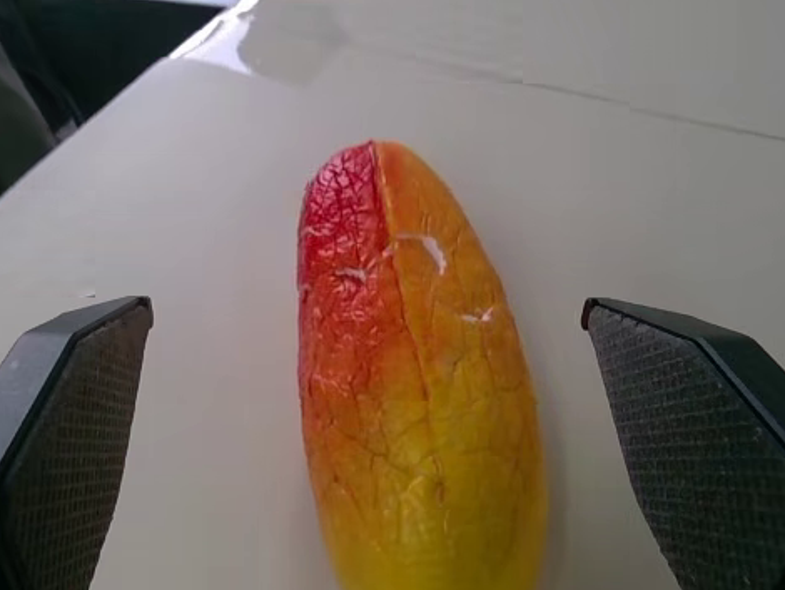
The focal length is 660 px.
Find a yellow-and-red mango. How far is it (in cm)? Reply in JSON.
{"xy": [426, 405], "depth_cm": 11.9}
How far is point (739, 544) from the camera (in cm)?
6.6
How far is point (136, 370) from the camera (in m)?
0.095
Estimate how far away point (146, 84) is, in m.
0.301
